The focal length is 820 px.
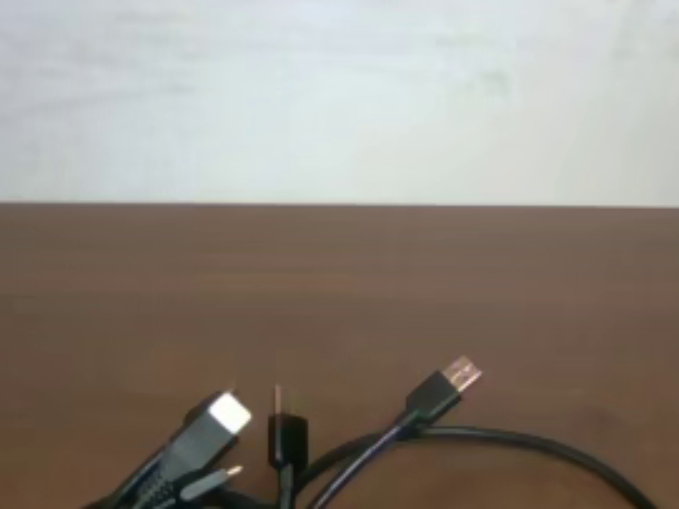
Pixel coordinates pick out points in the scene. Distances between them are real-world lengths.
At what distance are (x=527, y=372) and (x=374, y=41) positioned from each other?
0.944ft

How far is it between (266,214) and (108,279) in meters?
0.131

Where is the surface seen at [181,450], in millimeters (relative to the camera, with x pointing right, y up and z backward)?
(-61, -79, -341)

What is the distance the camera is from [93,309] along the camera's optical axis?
0.553 meters

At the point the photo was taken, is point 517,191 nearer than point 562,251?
No

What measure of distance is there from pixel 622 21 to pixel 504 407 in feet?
0.975

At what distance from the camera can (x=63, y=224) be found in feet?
2.286

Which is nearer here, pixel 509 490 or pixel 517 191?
pixel 509 490

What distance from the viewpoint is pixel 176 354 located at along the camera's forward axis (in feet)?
1.605

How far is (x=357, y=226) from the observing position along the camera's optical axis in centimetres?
62.3

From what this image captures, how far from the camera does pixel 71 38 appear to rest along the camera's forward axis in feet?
2.200

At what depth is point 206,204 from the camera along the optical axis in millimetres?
700

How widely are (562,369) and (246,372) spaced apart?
17.2cm

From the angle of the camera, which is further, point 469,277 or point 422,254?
point 422,254

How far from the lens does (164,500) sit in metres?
0.344

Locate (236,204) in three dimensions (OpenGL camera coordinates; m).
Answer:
(-0.078, 0.039, -0.692)

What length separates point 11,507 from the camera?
1.271 ft

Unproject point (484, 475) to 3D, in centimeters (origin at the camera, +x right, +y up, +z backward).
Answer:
(6.5, -9.9, -35.4)

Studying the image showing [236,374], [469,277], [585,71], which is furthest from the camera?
[585,71]

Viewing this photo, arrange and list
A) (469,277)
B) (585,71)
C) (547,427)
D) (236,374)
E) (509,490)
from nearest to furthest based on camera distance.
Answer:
(509,490), (547,427), (236,374), (469,277), (585,71)

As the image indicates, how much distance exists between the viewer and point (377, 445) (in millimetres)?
331

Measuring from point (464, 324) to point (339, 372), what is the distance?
80 millimetres

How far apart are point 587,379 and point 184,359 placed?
22.6 centimetres
